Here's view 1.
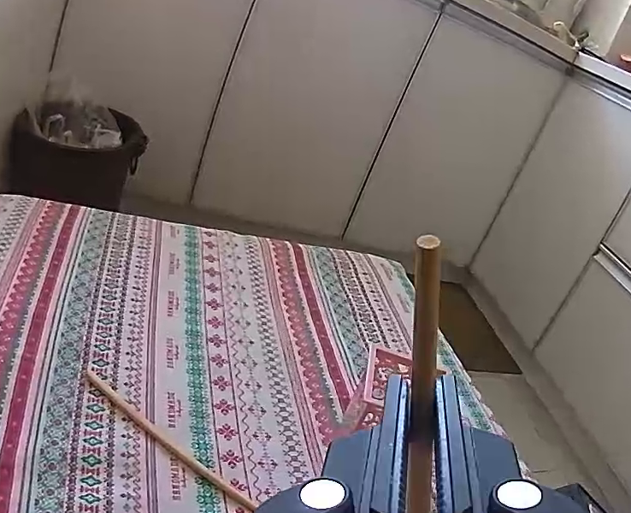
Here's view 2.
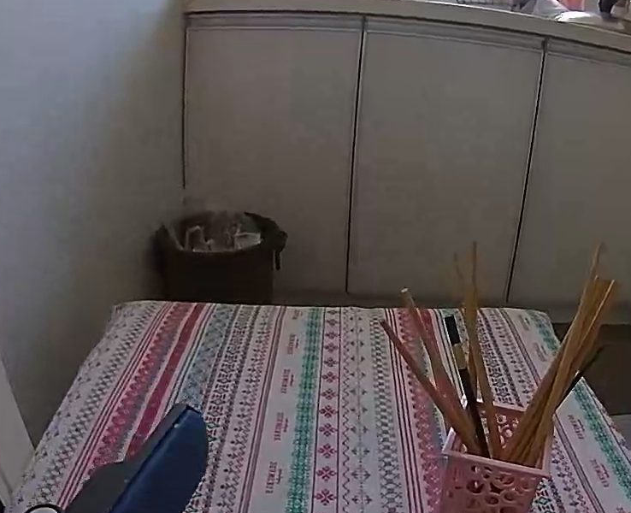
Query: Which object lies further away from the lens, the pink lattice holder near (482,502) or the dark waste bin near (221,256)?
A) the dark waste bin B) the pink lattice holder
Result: A)
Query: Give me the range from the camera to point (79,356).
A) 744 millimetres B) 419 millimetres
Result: A)
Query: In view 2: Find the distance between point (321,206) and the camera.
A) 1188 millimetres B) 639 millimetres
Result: A)
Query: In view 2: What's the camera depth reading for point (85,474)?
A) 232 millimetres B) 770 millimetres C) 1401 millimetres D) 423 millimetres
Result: D)
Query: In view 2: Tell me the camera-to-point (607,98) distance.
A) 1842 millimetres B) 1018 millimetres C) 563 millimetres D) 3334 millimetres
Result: B)
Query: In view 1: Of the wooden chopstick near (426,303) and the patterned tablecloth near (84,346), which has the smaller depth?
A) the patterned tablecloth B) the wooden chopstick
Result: B)
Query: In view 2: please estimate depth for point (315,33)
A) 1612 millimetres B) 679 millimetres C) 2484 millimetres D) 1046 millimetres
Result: D)
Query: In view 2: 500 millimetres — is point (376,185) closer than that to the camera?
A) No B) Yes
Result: A)
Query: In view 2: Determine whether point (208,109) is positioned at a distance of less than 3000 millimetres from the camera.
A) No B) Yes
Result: B)
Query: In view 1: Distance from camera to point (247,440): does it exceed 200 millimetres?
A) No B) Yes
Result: B)
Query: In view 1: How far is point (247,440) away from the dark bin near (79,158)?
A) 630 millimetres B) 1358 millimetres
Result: A)
